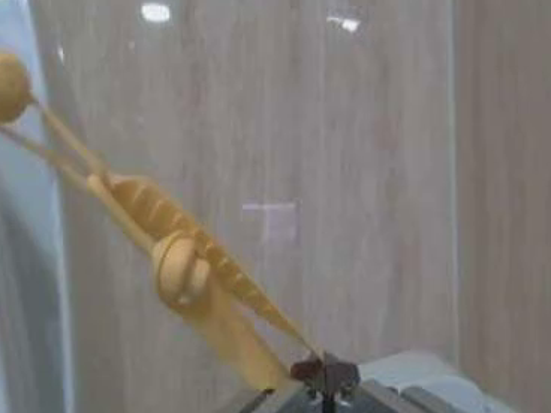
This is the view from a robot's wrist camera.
### What's the z-distance of the spot at pixel (376,130) from the camera? Measure in cm. Just the number.
66.1

### Tell me the distance from the viewpoint to the spot at pixel (312,171). Measure in cm. Just the number.
65.6

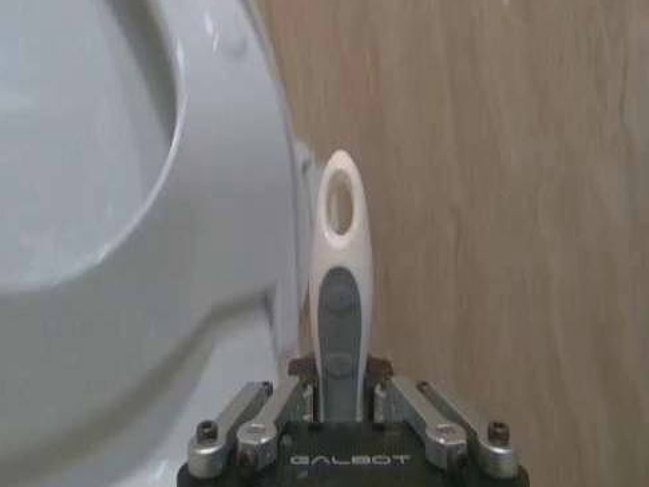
### What's the z-distance of the toilet brush at (339,312) from the camera? Measure in cm. Just the number.
15.5

### Tell me the distance from the viewpoint to the spot at pixel (115,472). Measure in cm. Just the number.
28.4

